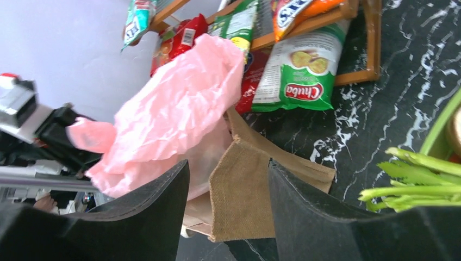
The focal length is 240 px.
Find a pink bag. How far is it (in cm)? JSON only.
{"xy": [168, 129], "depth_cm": 26.6}
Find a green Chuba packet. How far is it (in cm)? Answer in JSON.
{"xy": [297, 82], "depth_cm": 42.3}
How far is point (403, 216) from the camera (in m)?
0.037
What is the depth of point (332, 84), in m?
0.413
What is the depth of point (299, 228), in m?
0.080
